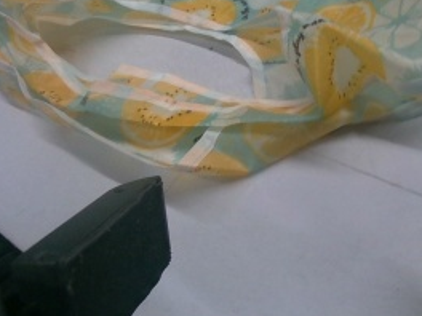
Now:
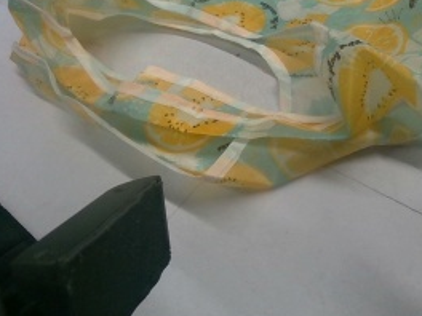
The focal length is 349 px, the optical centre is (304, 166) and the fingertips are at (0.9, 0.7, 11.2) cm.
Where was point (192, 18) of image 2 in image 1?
[163, 16]
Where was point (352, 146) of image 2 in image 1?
[327, 126]
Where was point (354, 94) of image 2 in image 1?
[321, 74]
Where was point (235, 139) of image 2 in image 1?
[209, 128]
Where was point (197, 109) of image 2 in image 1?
[170, 102]
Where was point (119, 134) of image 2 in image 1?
[95, 135]
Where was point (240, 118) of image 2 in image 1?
[214, 108]
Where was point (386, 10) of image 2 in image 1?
out of view
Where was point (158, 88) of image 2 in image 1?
[130, 85]
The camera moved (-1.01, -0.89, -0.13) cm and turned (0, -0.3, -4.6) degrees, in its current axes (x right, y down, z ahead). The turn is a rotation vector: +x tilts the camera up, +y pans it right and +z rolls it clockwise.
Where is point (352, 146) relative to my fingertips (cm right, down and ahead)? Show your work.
Same point in image 1: (327, 126)
Lens distortion: small
Corrected for the turn = (327, 126) rotated by (0, 0.3, 4.6) degrees = (332, 128)
Parallax in x = 332 − 352 = -20 px
Pixels from centre = 332 − 304 = 28 px
Depth = (focal length × move right − pixels from centre × move ahead) ÷ parallax = (349 × (-1.01) − 28 × (-0.13)) ÷ (-20) = (-352.49 − (-3.64)) ÷ (-20) = -348.85 ÷ (-20) = 17.4 cm
Right of the camera = (x − centre x) × depth ÷ focal length = (352 − 304) × 17.4 ÷ 349 = 2.4 cm
Down from the camera = (y − centre y) × depth ÷ focal length = (146 − 166) × 17.4 ÷ 349 = -1.0 cm
From the fingertips = (right, down, depth) − fingertips = (2.4, -1.0, 17.4) − (0.9, 0.7, 11.2) = (1.5, -1.7, 6.2) cm
Would closing now pinch that exact spot? no
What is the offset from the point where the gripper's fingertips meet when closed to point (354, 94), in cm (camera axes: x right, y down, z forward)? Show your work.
Same point in image 1: (321, 74)
Lens distortion: small
Corrected for the turn = (321, 74) rotated by (0, 0.3, 4.6) degrees = (330, 76)
Parallax in x = 330 − 354 = -24 px
Pixels from centre = 330 − 304 = 26 px
Depth = (focal length × move right − pixels from centre × move ahead) ÷ parallax = (349 × (-1.01) − 26 × (-0.13)) ÷ (-24) = (-352.49 − (-3.38)) ÷ (-24) = -349.11 ÷ (-24) = 14.5 cm
Right of the camera = (x − centre x) × depth ÷ focal length = (354 − 304) × 14.5 ÷ 349 = 2.1 cm
Down from the camera = (y − centre y) × depth ÷ focal length = (94 − 166) × 14.5 ÷ 349 = -3.0 cm
From the fingertips = (right, down, depth) − fingertips = (2.1, -3.0, 14.5) − (0.9, 0.7, 11.2) = (1.2, -3.7, 3.3) cm
Would closing now pinch that exact spot? no
